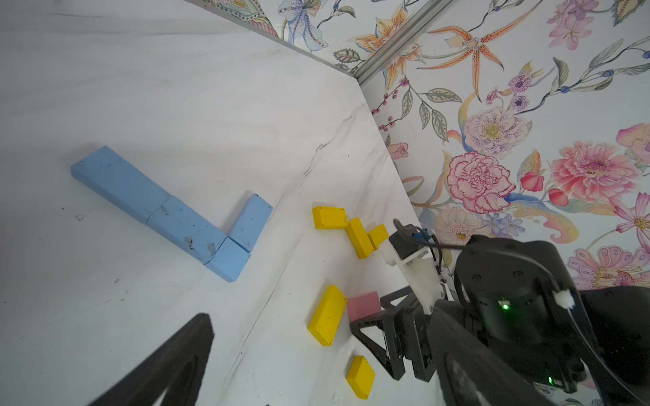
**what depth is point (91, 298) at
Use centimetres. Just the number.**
16.0

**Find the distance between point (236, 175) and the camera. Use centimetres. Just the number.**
27.7

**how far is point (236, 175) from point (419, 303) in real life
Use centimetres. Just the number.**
26.0

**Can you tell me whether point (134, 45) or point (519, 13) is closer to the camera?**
point (134, 45)

